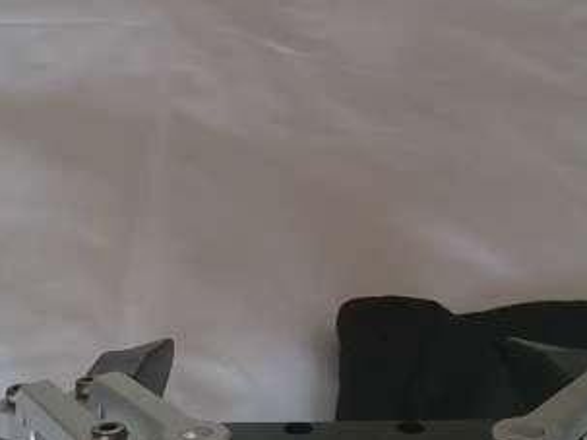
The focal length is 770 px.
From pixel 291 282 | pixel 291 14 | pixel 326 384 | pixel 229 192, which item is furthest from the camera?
pixel 291 14

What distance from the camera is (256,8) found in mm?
574

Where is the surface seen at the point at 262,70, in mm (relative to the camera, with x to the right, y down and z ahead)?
(-19, -94, 475)

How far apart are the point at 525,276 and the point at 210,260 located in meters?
0.14

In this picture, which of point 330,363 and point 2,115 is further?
point 2,115

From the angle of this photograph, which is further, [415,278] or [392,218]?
[392,218]

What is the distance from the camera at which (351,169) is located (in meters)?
0.39

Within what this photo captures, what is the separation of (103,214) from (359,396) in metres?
0.13

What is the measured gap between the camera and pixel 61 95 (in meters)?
0.40

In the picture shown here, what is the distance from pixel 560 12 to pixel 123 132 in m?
0.55

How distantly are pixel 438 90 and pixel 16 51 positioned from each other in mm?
269

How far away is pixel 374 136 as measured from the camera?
16.86 inches

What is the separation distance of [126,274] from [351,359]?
0.09m

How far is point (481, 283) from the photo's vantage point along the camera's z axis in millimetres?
327

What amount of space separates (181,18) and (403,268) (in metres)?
0.28

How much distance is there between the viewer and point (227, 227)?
318 millimetres

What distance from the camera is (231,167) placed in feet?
1.19

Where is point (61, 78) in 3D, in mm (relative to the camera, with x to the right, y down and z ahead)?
(-127, -78, 417)

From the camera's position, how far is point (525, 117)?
0.50 metres

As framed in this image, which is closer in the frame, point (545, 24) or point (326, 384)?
point (326, 384)

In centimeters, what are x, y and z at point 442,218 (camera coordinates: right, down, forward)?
(7.1, -0.1, 36.6)

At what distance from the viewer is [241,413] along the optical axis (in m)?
0.24

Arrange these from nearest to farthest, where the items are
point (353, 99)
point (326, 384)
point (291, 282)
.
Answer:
point (326, 384)
point (291, 282)
point (353, 99)
